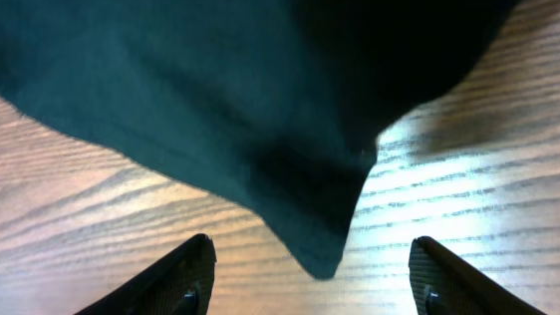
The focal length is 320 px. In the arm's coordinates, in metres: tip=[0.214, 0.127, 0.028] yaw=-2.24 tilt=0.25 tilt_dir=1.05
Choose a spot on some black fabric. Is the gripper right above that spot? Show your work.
Black fabric: at (232, 66)
Spot straight below the gripper: (335, 178)
Error right in the image ≈ -0.040 m
Error up in the image ≈ 0.042 m
Image right, in the arm's axes = (cos(yaw), sin(yaw)) = (cos(-2.24), sin(-2.24)) = (-0.620, -0.784)
Image up, in the arm's axes = (-sin(yaw), cos(yaw)) = (0.784, -0.620)
Move = error right × image right + error up × image up = -0.040 × (-0.620, -0.784) + 0.042 × (0.784, -0.620) = (0.058, 0.005) m
Goal = tip + move = (0.214, 0.127) + (0.058, 0.005) = (0.272, 0.132) m
Distance to move = √(0.058² + 0.005²) = 0.058 m
Lined up (within 0.02 m)? 0.058 ≥ 0.02, so no
